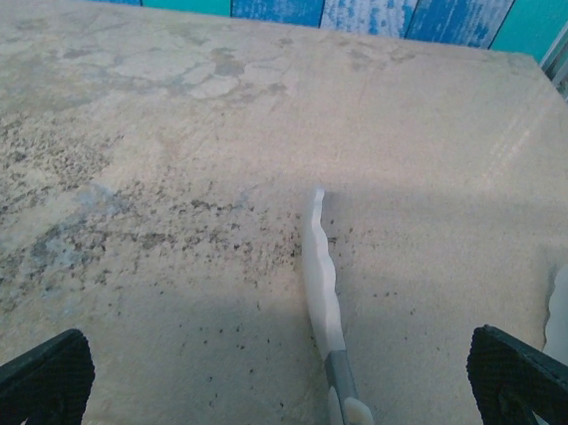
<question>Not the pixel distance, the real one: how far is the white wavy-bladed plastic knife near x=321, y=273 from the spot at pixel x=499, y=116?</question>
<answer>About 25.1 centimeters.</answer>
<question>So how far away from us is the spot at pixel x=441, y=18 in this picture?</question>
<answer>About 41.2 centimeters.</answer>
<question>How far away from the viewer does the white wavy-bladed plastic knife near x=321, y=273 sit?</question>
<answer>About 17.3 centimeters.</answer>
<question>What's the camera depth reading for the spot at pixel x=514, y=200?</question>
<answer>About 26.5 centimeters.</answer>
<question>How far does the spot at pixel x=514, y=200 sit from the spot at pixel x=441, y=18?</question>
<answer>About 24.5 centimeters.</answer>
